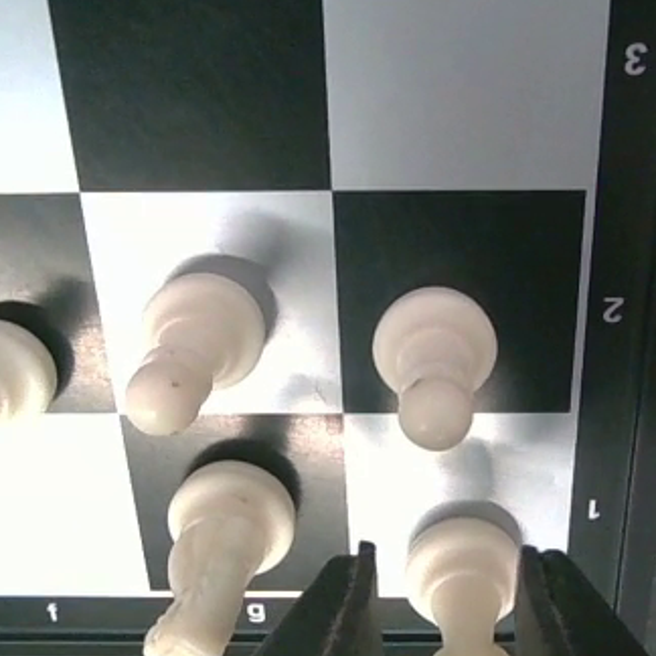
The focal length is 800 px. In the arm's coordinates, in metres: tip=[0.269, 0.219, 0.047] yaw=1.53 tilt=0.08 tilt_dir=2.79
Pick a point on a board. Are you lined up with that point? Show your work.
Board: pixel (454, 31)
Spot straight below the gripper: (443, 491)
Offset right in the picture ≈ 0.002 m
Offset up in the picture ≈ 0.063 m
Picture right, in the arm's axes = (cos(yaw), sin(yaw)) = (cos(1.53), sin(1.53)) = (0.041, 0.999)
Picture up, in the arm's axes = (-sin(yaw), cos(yaw)) = (-0.999, 0.041)
Move = offset right · picture right + offset up · picture up = 0.002 · (0.041, 0.999) + 0.063 · (-0.999, 0.041) = (-0.063, 0.005) m
Target = tip + move = (0.269, 0.219) + (-0.063, 0.005) = (0.206, 0.224) m
Distance to move = √((-0.063)² + 0.005²) = 0.063 m
Lined up (within 0.02 m)? 0.063 ≥ 0.02, so no
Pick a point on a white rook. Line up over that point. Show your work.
White rook: pixel (468, 638)
Spot straight below the gripper: (443, 491)
Offset right in the picture ≈ 0.003 m
Offset up in the picture ≈ -0.010 m
Picture right, in the arm's axes = (cos(yaw), sin(yaw)) = (cos(1.53), sin(1.53)) = (0.041, 0.999)
Picture up, in the arm's axes = (-sin(yaw), cos(yaw)) = (-0.999, 0.041)
Move = offset right · picture right + offset up · picture up = 0.003 · (0.041, 0.999) + (-0.010) · (-0.999, 0.041) = (0.010, 0.003) m
Target = tip + move = (0.269, 0.219) + (0.010, 0.003) = (0.279, 0.222) m
Distance to move = √(0.010² + 0.003²) = 0.010 m
Lined up to begin with (within 0.02 m)? 0.010 < 0.02, so yes
